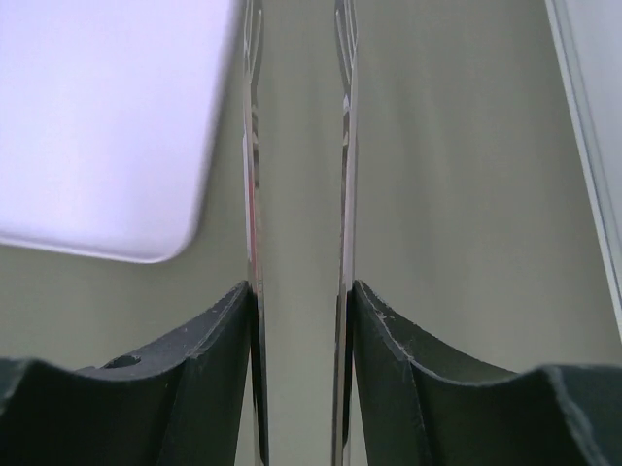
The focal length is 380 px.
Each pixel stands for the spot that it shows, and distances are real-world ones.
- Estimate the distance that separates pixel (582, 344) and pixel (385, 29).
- ~13 in
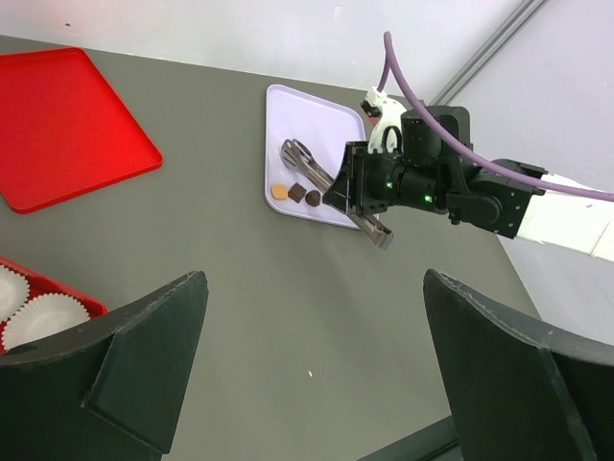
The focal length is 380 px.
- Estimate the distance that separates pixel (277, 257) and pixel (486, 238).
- ~20 in
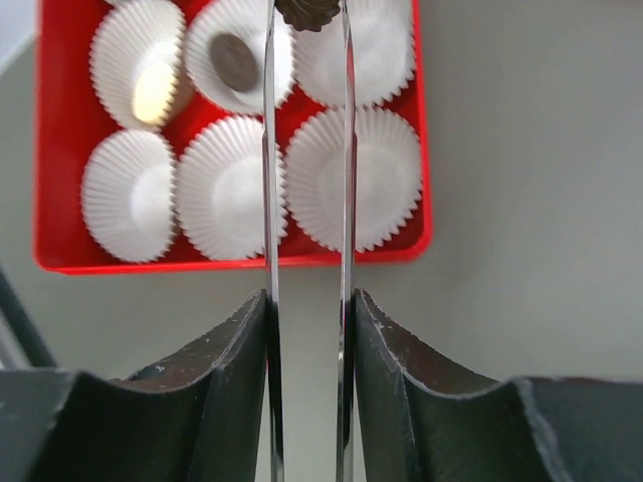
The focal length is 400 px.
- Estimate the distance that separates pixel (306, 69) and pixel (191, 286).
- ~6 in
